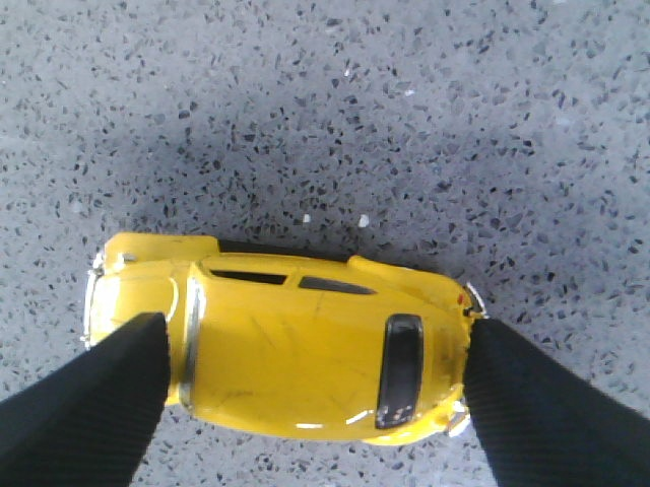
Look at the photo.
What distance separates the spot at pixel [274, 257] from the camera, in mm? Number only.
127
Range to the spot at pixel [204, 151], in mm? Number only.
155
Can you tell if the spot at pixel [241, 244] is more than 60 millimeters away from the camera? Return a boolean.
True
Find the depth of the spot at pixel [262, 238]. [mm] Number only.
153
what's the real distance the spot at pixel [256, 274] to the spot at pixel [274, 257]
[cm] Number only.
1.2
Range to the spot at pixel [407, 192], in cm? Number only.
14.4
